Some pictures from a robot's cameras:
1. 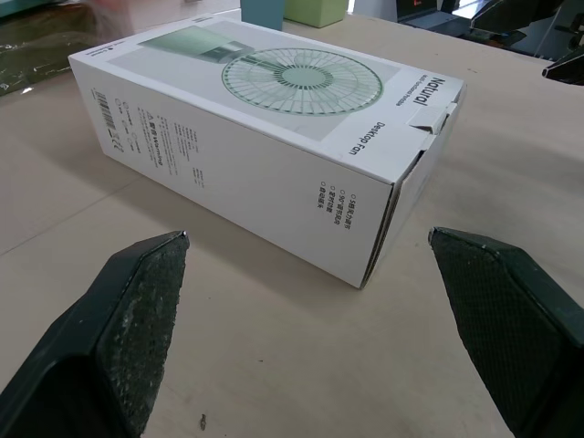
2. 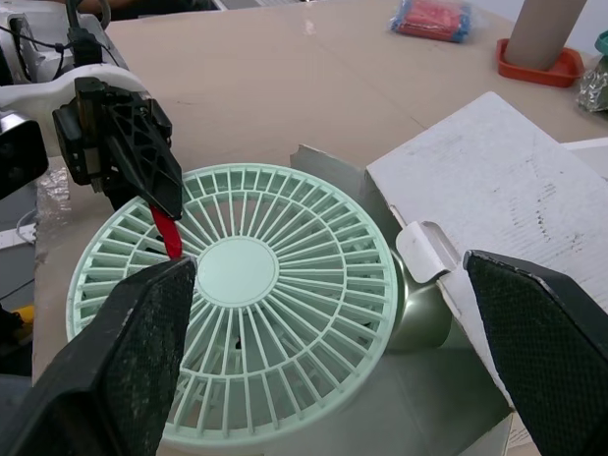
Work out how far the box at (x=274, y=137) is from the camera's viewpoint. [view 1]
193 mm
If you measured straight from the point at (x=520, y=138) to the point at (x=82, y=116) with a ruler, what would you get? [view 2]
230 mm
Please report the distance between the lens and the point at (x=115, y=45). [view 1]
273 mm
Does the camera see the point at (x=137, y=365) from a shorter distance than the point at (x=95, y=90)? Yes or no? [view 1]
Yes
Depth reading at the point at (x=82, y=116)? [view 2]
197 mm
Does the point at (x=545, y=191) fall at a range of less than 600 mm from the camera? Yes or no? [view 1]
Yes
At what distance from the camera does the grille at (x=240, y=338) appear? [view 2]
146 mm
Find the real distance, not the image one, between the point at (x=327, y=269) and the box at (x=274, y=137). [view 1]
91 mm
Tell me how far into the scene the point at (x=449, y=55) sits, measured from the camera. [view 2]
577 mm
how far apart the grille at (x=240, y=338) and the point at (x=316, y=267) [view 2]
46 mm
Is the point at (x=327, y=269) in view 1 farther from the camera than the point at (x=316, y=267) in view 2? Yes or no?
Yes
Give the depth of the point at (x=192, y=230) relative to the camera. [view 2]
183 mm
